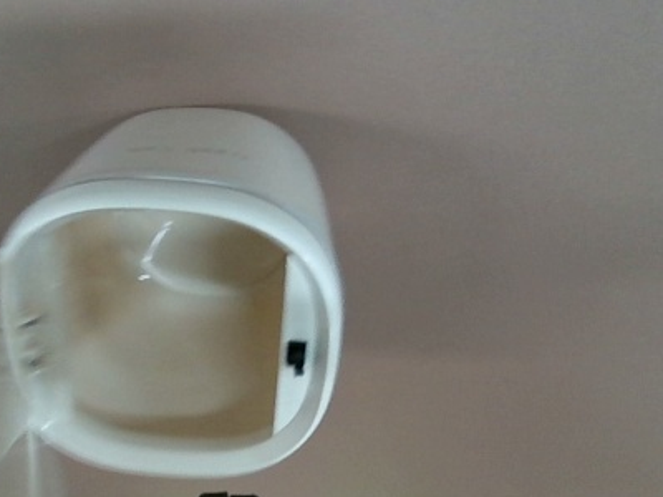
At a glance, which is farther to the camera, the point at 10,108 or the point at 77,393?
the point at 10,108

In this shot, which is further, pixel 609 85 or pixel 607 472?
pixel 607 472

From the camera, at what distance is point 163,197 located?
0.711 feet

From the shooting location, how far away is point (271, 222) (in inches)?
8.77

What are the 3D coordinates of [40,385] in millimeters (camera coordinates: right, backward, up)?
(-116, -243, -55)

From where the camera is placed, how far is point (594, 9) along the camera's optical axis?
322 mm

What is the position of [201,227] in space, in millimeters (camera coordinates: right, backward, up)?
(-73, -354, 11)

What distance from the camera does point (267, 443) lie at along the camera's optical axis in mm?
261

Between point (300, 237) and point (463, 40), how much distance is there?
15.8cm

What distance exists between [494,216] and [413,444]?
0.177 m

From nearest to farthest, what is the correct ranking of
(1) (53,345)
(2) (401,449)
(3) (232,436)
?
1. (1) (53,345)
2. (3) (232,436)
3. (2) (401,449)

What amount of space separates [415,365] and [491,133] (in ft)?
0.506

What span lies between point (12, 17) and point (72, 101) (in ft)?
0.154

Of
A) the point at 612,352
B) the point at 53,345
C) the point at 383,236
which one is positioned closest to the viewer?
the point at 53,345

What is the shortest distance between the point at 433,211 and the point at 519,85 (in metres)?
0.078

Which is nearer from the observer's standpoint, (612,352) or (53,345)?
(53,345)

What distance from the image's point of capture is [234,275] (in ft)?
1.213

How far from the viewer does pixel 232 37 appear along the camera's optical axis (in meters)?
0.317

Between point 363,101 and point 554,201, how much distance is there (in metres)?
0.121

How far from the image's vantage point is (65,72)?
0.319 meters

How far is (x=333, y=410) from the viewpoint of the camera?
0.430m

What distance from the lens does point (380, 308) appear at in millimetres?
394

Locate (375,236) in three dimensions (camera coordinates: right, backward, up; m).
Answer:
(0.024, -0.370, 0.007)
